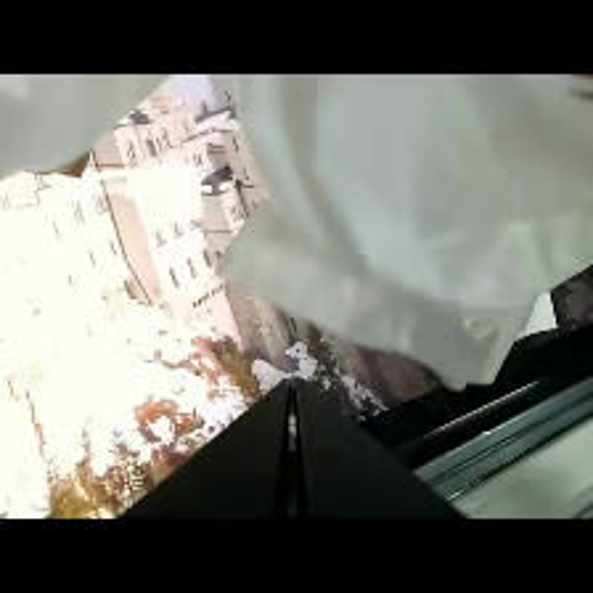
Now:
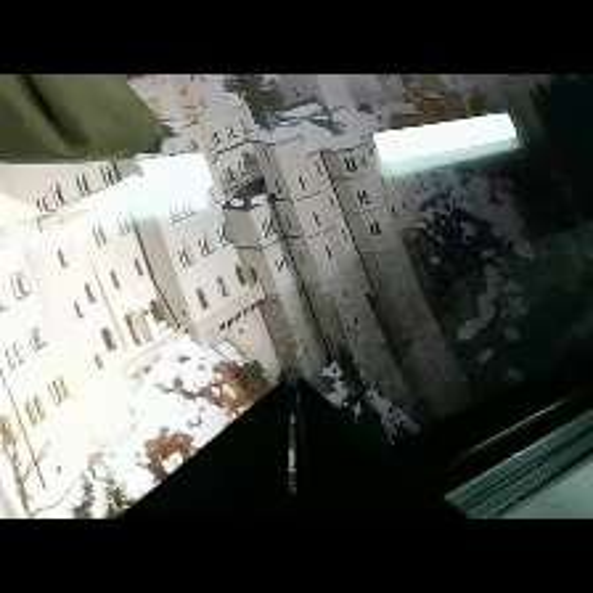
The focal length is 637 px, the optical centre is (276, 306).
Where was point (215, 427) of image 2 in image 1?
[199, 396]
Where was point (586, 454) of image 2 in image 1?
[554, 434]
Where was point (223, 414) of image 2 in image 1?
[204, 384]
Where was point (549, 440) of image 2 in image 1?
[518, 420]
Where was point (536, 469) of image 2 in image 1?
[505, 447]
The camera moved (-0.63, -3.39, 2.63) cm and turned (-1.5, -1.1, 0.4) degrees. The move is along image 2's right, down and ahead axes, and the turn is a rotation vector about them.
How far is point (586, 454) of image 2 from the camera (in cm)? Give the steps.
In image 1: (554, 434)
Lens distortion: small
With the camera's turn undone = (554, 434) rotated by (1.5, 1.1, -0.4) degrees = (568, 416)
Disparity in y = 416 - 454 = -38 px
Pixels from centre = 416 - 306 = 110 px
Depth = (focal length * move down - pixels from centre * move ahead) / disparity = (637 * (-3.39) - 110 * 2.63) / (-38) = (-2159.43 - 289.3) / (-38) = -2448.73 / (-38) = 64.4 cm
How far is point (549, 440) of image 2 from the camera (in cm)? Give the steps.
In image 1: (518, 420)
Lens distortion: small
With the camera's turn undone = (518, 420) rotated by (1.5, 1.1, -0.4) degrees = (532, 402)
Disparity in y = 402 - 440 = -38 px
Pixels from centre = 402 - 306 = 96 px
Depth = (focal length * move down - pixels from centre * move ahead) / disparity = (637 * (-3.39) - 96 * 2.63) / (-38) = (-2159.43 - 252.48) / (-38) = -2411.91 / (-38) = 63.5 cm
